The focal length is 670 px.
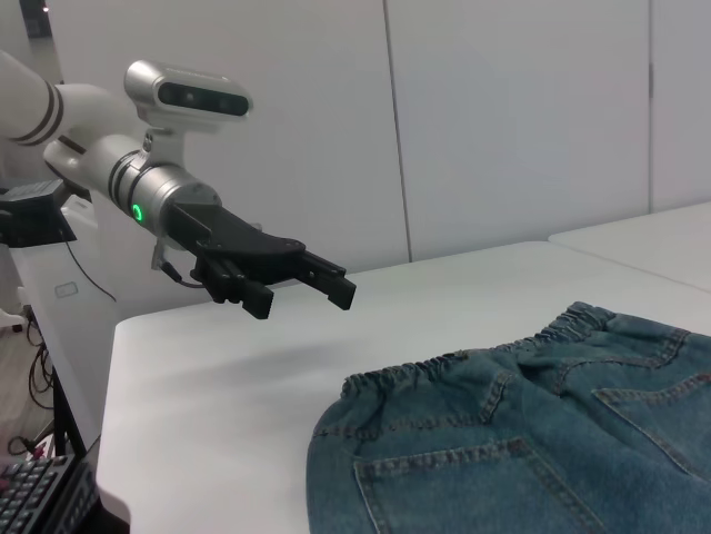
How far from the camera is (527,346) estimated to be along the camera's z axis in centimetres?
59.7

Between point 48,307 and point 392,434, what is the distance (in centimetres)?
134.6

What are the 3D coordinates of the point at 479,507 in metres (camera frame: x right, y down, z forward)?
(0.070, 0.143, 0.405)

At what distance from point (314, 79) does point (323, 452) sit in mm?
526

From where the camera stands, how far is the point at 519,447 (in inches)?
17.78

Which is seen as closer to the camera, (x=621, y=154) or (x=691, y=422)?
(x=691, y=422)

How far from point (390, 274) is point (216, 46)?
1.177 feet

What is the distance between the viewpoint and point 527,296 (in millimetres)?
750

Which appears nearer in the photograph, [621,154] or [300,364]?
[300,364]

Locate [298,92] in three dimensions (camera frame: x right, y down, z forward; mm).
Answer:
(-81, -221, 847)

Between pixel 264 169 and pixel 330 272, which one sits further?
pixel 264 169

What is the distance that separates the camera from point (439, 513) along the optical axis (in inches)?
15.90

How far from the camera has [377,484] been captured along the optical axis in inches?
17.06

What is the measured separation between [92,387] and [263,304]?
1.356 meters

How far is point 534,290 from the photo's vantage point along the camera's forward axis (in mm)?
764

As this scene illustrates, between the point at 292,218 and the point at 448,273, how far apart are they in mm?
218

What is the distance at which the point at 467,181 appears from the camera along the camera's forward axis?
953 millimetres

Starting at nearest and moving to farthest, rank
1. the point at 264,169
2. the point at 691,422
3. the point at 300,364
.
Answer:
the point at 691,422 < the point at 300,364 < the point at 264,169

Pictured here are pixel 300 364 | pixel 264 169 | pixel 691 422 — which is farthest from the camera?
pixel 264 169

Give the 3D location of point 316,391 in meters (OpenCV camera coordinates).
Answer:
(-0.040, 0.104, 0.575)

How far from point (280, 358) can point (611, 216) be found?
2.072 feet

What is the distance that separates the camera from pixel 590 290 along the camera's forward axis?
742mm

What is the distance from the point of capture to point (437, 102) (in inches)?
35.65
